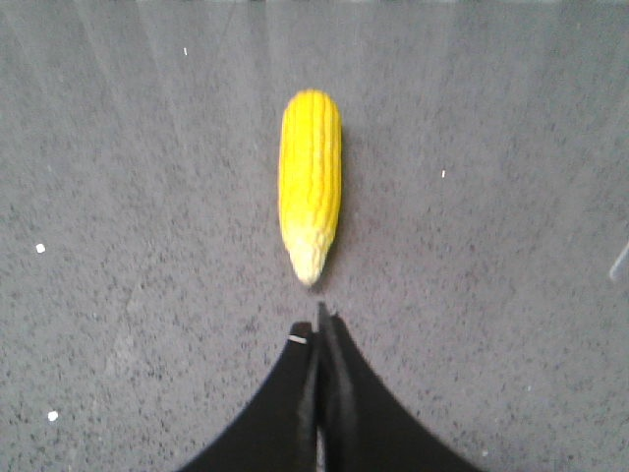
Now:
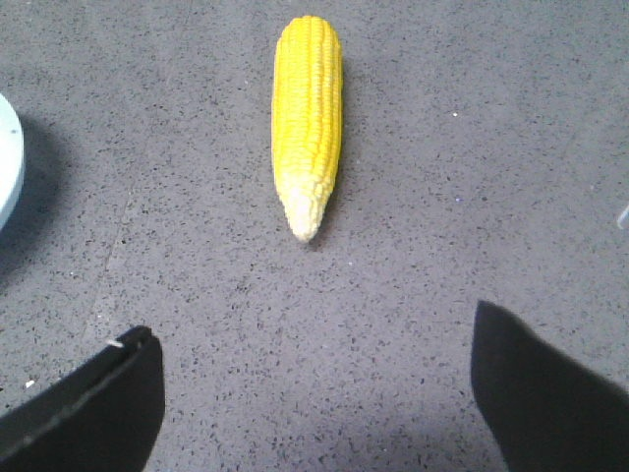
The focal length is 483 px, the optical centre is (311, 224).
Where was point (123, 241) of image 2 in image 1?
[142, 286]
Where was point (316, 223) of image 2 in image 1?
[319, 269]
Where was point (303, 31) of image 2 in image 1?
[306, 104]
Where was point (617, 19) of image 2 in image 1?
[588, 90]
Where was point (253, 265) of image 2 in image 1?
[260, 307]
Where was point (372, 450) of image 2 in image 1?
out of view
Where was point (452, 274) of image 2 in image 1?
[444, 315]
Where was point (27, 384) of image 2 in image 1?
[49, 416]
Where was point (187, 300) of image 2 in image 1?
[199, 339]
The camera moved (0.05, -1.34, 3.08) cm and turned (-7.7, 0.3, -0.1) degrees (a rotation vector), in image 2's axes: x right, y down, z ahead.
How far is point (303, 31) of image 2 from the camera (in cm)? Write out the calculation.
Same point in image 1: (306, 104)
Lens distortion: small
With the camera's turn undone = (306, 104) rotated by (7.7, -0.3, 0.1) degrees = (303, 32)
Disparity in y = 32 - 31 = 1 px, too small to triangulate
Estimated depth ~ 34.9 cm
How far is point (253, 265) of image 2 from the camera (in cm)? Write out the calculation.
Same point in image 1: (260, 307)
Lens distortion: small
With the camera's turn undone = (260, 307) rotated by (7.7, -0.3, 0.1) degrees = (258, 241)
Disparity in y = 241 - 265 = -24 px
Pixels from centre = 241 - 224 = 17 px
Depth = (focal length * move down - pixels from centre * move ahead) / disparity = (483 * (-1.34) - 17 * 3.08) / (-24) = (-647.22 - 52.36) / (-24) = -699.58 / (-24) = 29.1 cm
